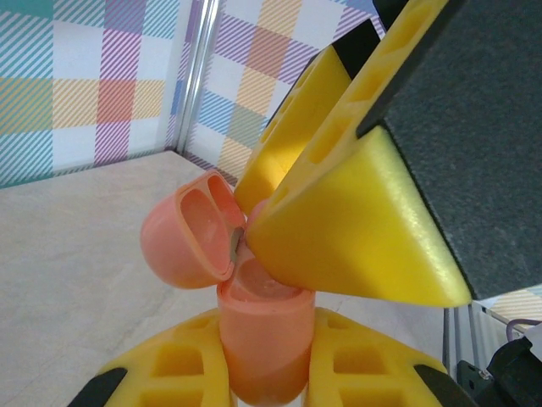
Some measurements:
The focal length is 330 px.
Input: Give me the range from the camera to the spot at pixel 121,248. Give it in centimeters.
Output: 49.5
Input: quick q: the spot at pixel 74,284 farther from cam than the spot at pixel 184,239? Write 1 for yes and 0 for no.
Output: 1
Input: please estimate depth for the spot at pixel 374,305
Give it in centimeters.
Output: 57.4
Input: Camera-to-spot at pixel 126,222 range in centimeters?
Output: 54.9
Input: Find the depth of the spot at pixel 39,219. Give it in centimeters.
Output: 49.1
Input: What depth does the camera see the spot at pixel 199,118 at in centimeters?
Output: 86.7
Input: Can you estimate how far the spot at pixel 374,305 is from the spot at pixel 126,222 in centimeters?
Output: 44.4
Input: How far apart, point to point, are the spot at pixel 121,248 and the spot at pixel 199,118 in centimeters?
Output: 47.3
